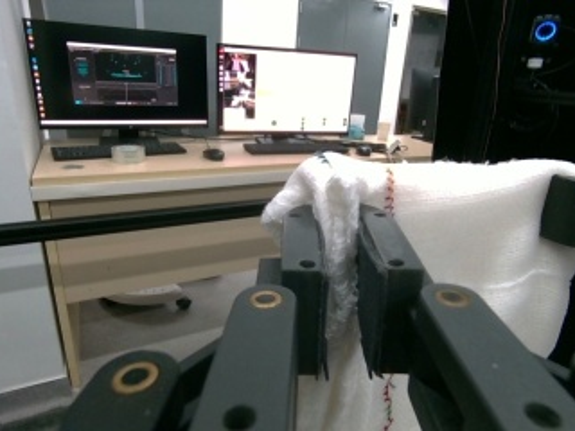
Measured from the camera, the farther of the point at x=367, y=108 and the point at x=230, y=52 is the point at x=367, y=108.
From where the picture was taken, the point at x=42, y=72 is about 1.33 metres away.
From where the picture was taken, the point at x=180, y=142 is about 1.59 metres away.
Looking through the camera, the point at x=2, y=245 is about 0.80 metres away.
